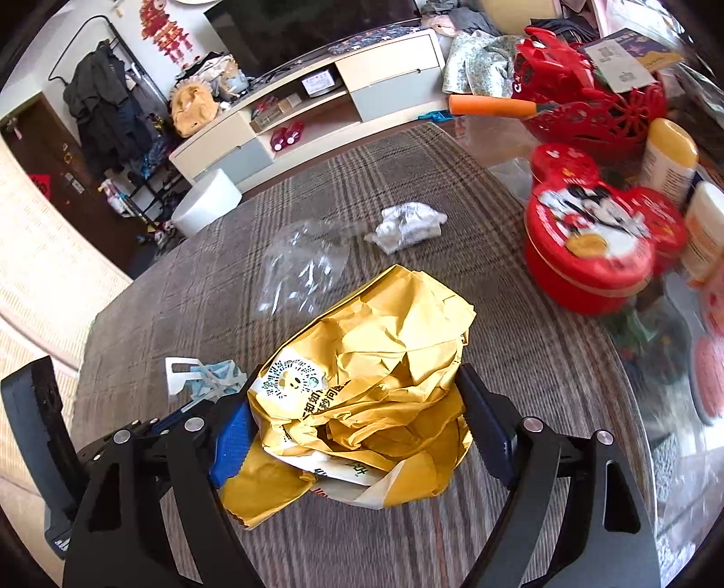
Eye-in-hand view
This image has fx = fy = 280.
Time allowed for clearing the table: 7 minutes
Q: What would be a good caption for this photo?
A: A black gripper holds a crumpled gold packet over a cloth-covered table in a cluttered living room.
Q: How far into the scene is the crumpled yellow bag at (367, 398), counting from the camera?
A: 9.1 cm
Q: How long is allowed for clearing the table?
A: 7 minutes
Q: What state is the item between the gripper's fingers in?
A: It is crumpled and creased.
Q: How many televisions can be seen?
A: One
